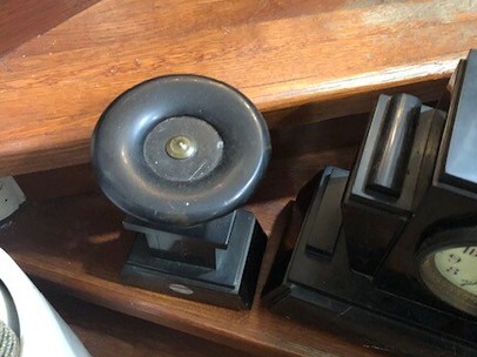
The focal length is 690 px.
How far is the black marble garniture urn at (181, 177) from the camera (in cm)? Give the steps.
Edge pixels: (181, 74), (181, 296)
Actual size ≈ 18.4 cm
Size in the image = 296 − 74 = 222 px
Distance from the camera = focal length × actual size / size in the image = 690 × 18.4 / 222 = 57.2 cm
